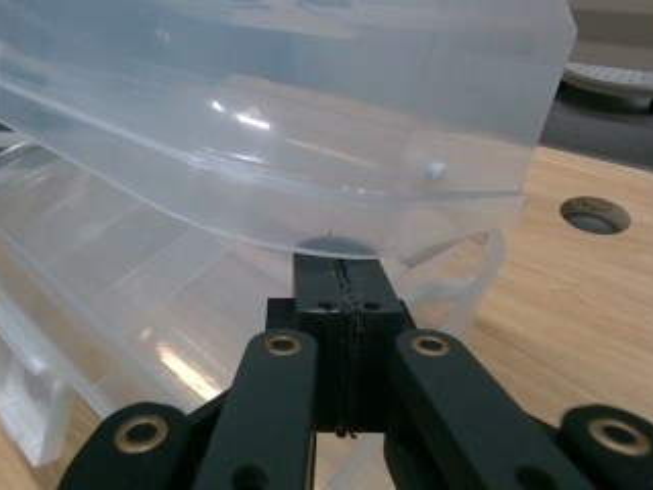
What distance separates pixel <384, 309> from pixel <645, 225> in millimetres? 369 millimetres
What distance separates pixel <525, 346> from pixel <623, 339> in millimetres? 59 millimetres
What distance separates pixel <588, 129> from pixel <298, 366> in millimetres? 1758 millimetres
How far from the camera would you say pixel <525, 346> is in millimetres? 288 millimetres
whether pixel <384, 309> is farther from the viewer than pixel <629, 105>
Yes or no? No
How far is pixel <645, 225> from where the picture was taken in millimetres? 363 millimetres
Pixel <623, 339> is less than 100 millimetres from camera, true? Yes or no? No
